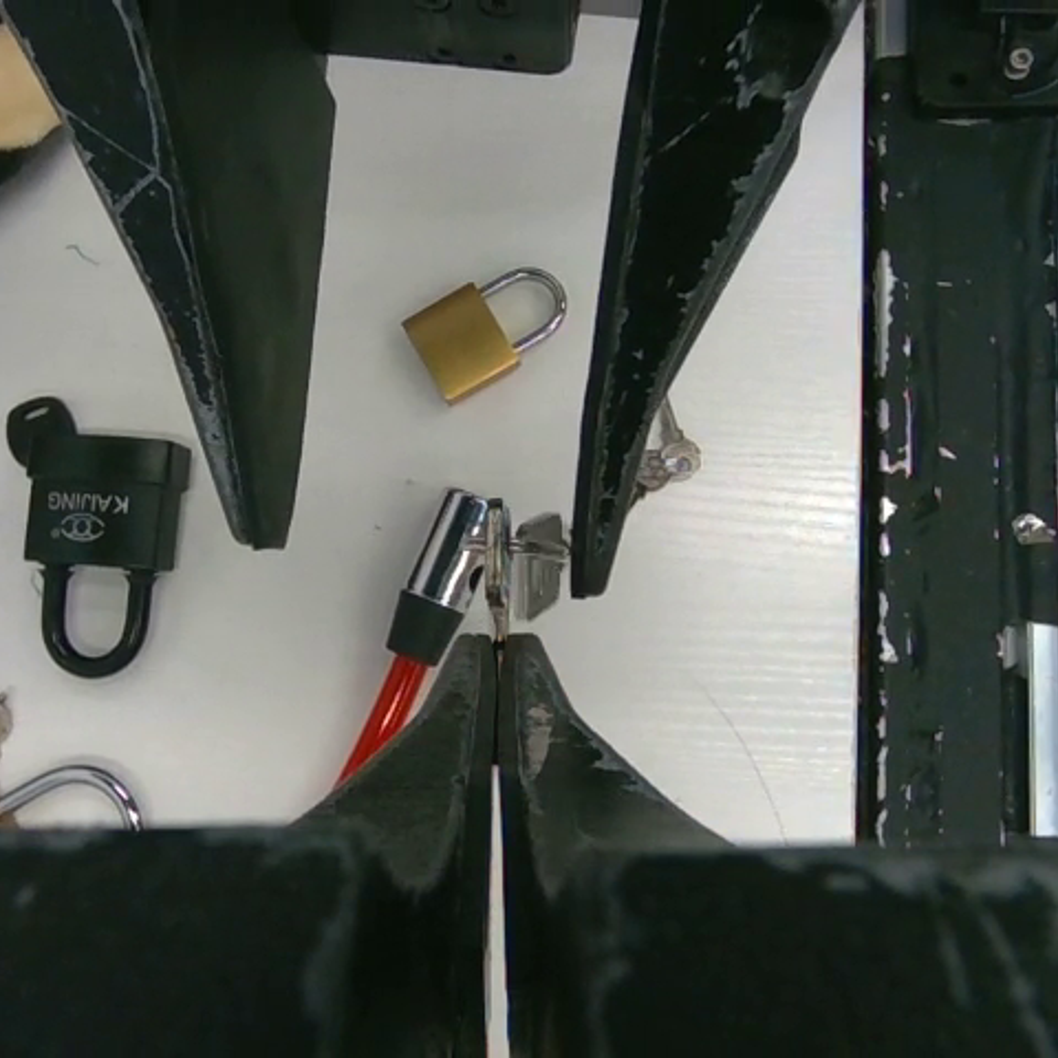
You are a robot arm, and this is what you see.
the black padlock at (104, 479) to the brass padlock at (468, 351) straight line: 13.9 cm.
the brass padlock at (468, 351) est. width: 3.5 cm.
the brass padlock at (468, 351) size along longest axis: 5.9 cm.
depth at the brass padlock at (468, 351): 35.0 cm.
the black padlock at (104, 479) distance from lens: 34.3 cm.
